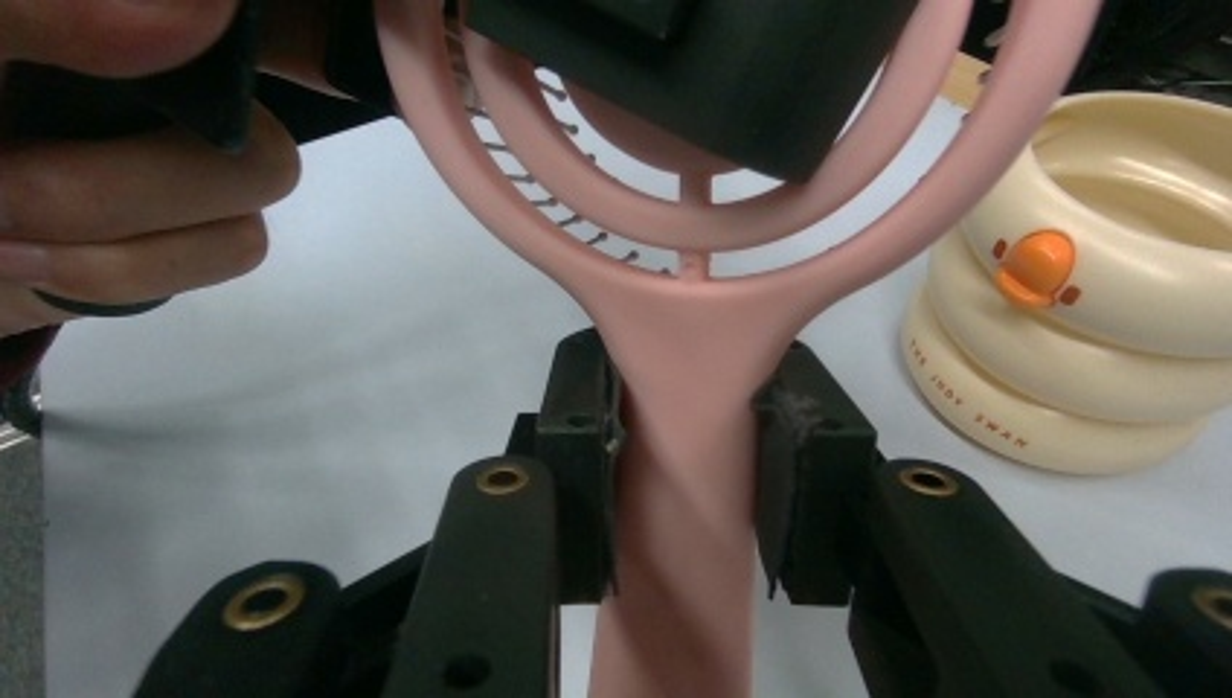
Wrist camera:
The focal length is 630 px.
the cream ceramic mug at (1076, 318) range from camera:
17.3 cm
